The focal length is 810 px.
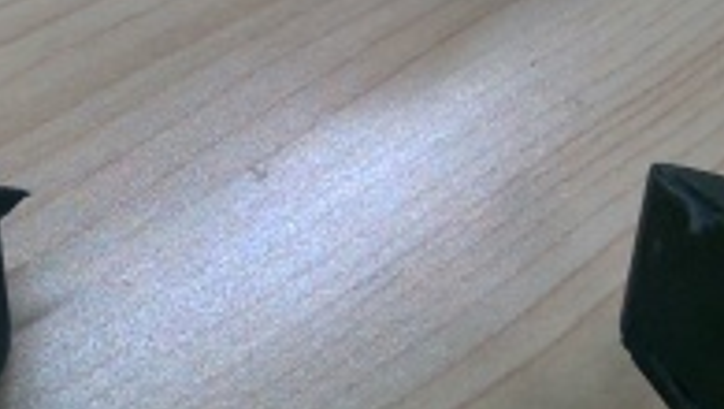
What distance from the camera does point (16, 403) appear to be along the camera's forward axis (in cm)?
9.6

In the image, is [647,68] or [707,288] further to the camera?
[647,68]

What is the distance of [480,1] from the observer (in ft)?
0.48

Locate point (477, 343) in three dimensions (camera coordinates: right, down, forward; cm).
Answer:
(1.6, 2.0, 11.5)

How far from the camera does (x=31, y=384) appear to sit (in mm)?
98

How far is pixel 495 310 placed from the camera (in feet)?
0.39

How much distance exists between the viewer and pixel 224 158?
120 millimetres

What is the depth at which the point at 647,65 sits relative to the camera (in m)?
0.15

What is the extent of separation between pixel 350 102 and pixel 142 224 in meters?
0.04

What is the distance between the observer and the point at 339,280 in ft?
0.38

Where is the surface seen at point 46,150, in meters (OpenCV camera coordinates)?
(-0.046, -0.008, 0.114)

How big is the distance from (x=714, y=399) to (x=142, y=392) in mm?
66

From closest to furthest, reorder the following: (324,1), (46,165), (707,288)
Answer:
(707,288), (46,165), (324,1)

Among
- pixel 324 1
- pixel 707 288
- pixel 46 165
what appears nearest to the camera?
pixel 707 288

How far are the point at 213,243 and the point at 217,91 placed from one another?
27 millimetres

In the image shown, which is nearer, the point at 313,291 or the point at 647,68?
the point at 313,291

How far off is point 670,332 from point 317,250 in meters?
0.05

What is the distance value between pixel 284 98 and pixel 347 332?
0.129ft

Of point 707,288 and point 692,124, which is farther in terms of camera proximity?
point 692,124

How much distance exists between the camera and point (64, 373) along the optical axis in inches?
3.92

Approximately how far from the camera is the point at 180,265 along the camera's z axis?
0.362ft

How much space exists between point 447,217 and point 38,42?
6.9 cm

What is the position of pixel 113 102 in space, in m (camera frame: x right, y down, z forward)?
(-0.038, -0.016, 0.120)
